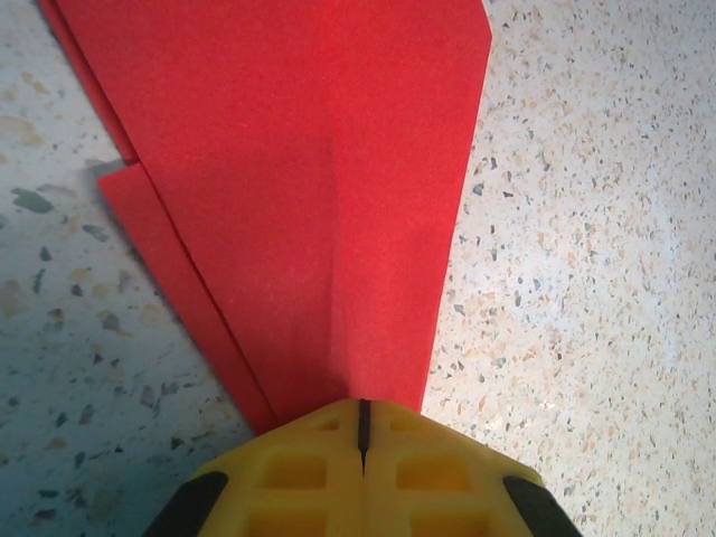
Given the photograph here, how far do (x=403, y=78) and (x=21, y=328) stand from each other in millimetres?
88

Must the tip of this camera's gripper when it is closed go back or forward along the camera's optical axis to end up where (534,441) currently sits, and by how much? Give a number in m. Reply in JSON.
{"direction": "forward", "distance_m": 0.037}

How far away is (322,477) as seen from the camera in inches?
2.75

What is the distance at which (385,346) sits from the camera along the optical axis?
0.317 ft

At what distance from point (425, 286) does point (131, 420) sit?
66 millimetres

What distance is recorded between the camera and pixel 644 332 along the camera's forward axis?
0.17m

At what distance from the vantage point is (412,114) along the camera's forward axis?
102 mm

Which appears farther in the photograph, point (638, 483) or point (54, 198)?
point (638, 483)

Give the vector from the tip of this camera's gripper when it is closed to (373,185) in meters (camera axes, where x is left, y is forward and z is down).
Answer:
(-0.002, 0.002, -0.052)

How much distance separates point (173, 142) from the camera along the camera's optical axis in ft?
0.24

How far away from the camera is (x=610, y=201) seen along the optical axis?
0.15 meters

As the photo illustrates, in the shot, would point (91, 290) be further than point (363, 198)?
No

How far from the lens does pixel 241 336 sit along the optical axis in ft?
0.26

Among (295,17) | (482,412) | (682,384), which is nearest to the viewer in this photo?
(295,17)

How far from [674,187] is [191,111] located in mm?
192

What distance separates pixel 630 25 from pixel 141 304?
7.50 inches

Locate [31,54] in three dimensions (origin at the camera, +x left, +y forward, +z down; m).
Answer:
(0.050, 0.066, -0.032)

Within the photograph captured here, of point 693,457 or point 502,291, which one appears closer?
point 502,291

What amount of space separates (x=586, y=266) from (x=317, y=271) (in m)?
0.10

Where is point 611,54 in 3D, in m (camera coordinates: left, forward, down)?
(-0.091, 0.154, -0.076)

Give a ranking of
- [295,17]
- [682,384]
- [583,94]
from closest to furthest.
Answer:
1. [295,17]
2. [583,94]
3. [682,384]

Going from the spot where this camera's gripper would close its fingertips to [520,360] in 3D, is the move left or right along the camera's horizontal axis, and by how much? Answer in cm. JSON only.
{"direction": "right", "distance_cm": 4.6}

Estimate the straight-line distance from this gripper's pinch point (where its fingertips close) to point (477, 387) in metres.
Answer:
0.04

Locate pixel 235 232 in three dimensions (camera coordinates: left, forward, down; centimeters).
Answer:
(2.2, 7.8, -0.6)

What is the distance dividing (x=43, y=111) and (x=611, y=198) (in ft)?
0.54

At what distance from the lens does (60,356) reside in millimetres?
67

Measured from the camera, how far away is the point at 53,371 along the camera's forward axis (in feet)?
0.22
